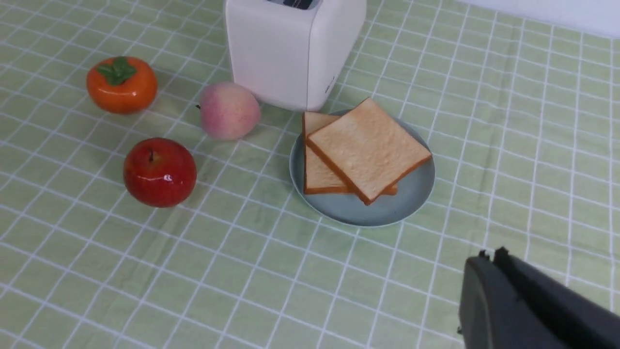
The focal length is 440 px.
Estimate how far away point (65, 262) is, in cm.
50.0
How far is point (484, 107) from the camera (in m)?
0.64
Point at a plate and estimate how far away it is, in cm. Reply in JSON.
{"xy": [343, 207], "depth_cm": 54.3}
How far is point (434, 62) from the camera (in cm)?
69.7
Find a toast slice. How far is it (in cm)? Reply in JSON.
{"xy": [364, 147], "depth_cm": 54.9}
